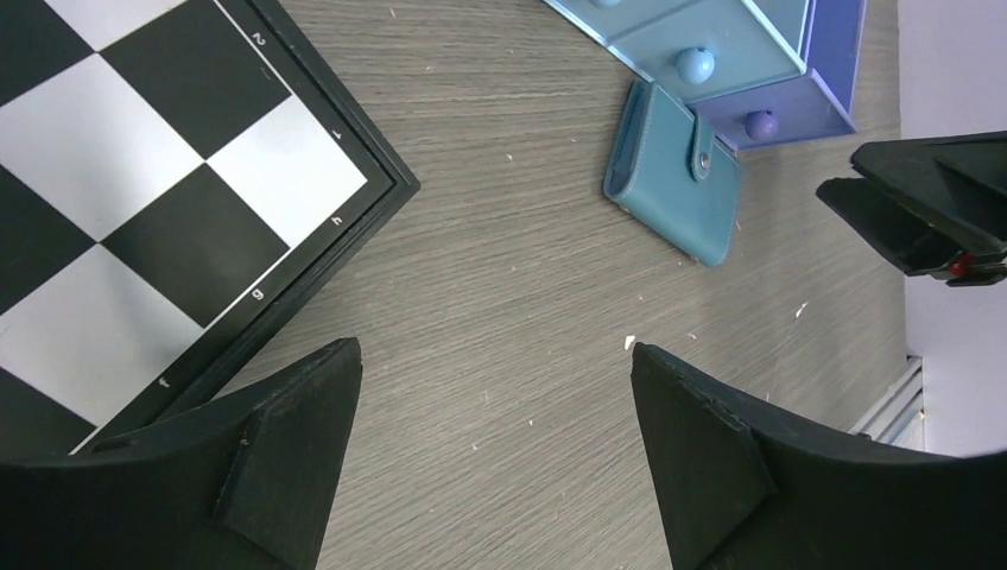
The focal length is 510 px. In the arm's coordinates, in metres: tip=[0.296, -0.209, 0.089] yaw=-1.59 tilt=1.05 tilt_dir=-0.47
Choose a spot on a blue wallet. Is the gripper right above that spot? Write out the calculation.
Blue wallet: at (672, 177)
Going straight down, the gripper lands at: (383, 333)
Gap right in the image ≈ 0.163 m
Gap up in the image ≈ 0.082 m
Image right, in the arm's axes = (cos(yaw), sin(yaw)) = (cos(-1.59), sin(-1.59)) = (-0.019, -1.000)
Image up, in the arm's axes = (-sin(yaw), cos(yaw)) = (1.000, -0.019)
Move = gap right × image right + gap up × image up = 0.163 × (-0.019, -1.000) + 0.082 × (1.000, -0.019) = (0.079, -0.165) m
New position = tip + move = (0.296, -0.209) + (0.079, -0.165) = (0.375, -0.374) m
Length of the move = √(0.079² + (-0.165)²) = 0.183 m
Lined up (within 0.02 m)? 0.183 ≥ 0.02, so no
